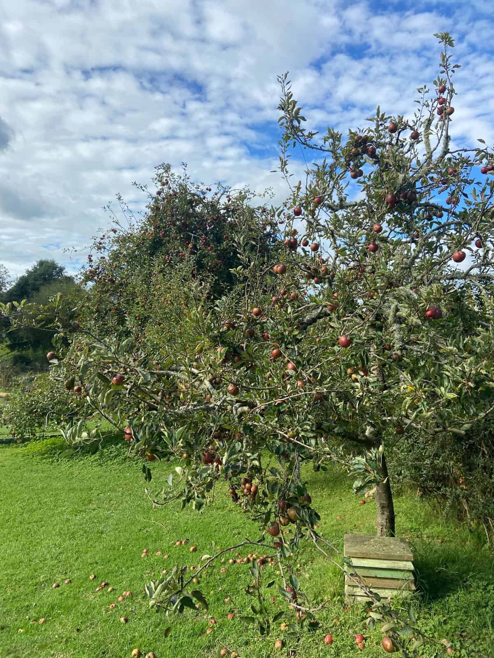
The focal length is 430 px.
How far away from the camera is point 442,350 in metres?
2.46

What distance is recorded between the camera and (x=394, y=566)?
3516mm

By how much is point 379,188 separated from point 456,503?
371 centimetres

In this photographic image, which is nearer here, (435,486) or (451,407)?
(451,407)

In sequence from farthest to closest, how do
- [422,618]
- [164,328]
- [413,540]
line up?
[164,328]
[413,540]
[422,618]

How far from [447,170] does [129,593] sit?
4.81 m

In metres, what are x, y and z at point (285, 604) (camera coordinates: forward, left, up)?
(3.72, -0.34, -2.39)

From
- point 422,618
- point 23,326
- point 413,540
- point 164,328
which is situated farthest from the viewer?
point 164,328

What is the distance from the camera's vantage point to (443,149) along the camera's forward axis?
373 cm

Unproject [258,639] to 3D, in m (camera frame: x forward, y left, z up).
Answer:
(3.38, -0.09, -2.45)

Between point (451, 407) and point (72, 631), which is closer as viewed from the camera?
point (451, 407)

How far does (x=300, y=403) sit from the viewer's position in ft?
8.00

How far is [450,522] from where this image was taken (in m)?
4.94

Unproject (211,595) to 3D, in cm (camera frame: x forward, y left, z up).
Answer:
(398, 33, -247)

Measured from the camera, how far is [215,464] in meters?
1.95

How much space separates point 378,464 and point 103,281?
358 inches

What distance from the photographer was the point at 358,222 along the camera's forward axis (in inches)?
148

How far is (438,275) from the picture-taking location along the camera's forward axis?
291cm

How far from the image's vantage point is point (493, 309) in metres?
2.52

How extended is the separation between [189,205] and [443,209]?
8.38m

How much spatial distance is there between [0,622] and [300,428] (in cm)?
359

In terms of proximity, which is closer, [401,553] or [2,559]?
[401,553]

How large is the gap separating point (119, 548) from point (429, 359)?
447 cm
